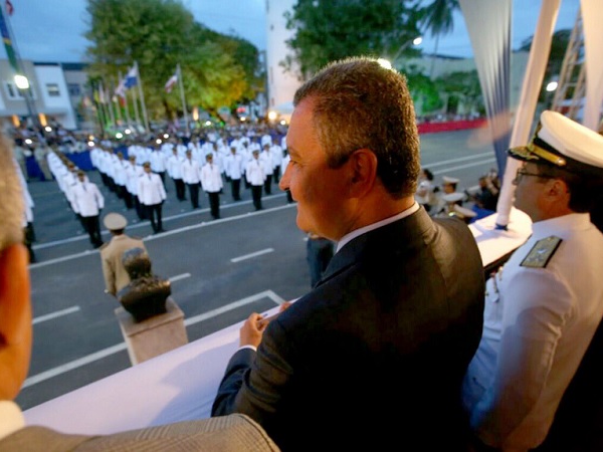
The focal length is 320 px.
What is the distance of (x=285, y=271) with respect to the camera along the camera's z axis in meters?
6.65

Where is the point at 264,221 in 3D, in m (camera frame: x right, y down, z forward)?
(-1.11, -0.14, 9.87)

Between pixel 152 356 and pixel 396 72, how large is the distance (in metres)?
2.84

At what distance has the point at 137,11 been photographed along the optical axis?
26346 mm

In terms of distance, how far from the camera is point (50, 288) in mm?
6465

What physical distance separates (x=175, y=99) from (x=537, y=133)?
110ft

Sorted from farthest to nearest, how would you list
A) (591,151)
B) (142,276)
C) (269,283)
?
1. (269,283)
2. (142,276)
3. (591,151)

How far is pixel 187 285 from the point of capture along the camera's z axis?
6284mm

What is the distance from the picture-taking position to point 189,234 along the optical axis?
29.5ft

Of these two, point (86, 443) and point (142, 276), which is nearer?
point (86, 443)

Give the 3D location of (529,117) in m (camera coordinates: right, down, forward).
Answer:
(2.69, -1.29, 3.70)

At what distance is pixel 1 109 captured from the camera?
36320 mm

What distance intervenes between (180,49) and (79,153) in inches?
564

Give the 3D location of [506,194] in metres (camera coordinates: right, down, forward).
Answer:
(2.30, -0.36, 3.53)

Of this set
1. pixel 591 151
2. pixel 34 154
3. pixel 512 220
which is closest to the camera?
pixel 591 151

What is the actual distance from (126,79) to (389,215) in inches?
835

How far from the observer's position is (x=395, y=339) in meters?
0.88

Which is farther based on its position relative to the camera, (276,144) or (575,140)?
(276,144)

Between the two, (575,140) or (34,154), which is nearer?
(575,140)

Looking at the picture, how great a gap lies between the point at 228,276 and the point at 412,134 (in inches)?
236

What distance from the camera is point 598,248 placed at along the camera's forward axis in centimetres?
165

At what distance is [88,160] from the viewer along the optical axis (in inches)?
787

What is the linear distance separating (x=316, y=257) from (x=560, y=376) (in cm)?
350
